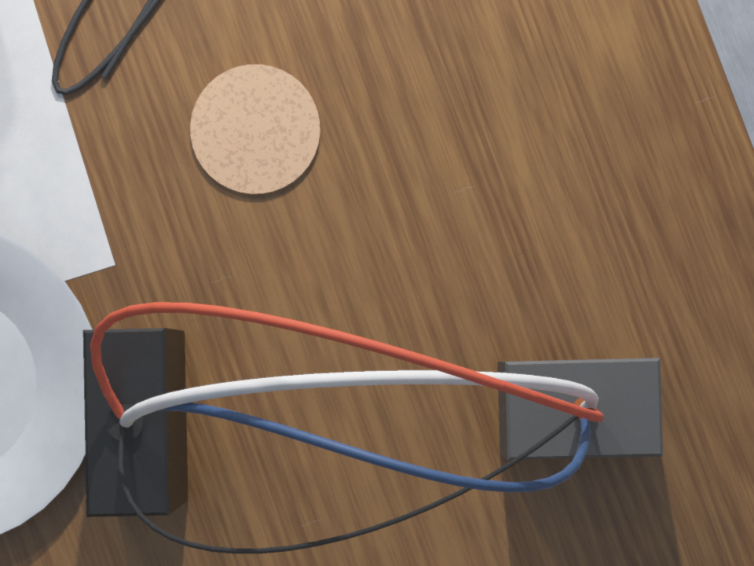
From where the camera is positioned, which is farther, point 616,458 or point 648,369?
point 616,458

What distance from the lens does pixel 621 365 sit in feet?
4.476

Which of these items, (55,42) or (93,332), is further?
(55,42)

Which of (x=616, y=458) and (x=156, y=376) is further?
(x=616, y=458)

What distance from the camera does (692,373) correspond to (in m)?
1.454

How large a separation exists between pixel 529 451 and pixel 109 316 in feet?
0.950

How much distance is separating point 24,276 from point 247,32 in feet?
0.773

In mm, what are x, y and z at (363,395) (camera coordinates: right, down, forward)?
(-10, 80, 1454)

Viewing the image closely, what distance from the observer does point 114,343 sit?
131.4cm

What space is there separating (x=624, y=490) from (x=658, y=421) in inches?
4.12

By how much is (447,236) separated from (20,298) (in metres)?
0.307

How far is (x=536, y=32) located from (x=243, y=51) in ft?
0.692

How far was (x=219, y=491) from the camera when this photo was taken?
1.451 m

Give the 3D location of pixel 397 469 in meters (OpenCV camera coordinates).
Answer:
(0.012, 0.106, 1.158)

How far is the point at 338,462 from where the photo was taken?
57.16 inches

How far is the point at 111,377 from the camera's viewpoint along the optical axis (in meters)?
1.314

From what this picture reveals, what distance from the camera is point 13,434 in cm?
144.8

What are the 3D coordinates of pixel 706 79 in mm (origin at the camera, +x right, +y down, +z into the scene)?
(237, -146, 1462)

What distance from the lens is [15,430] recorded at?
1448 millimetres

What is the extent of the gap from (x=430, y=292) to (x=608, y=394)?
0.537 ft

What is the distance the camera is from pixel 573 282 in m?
1.457
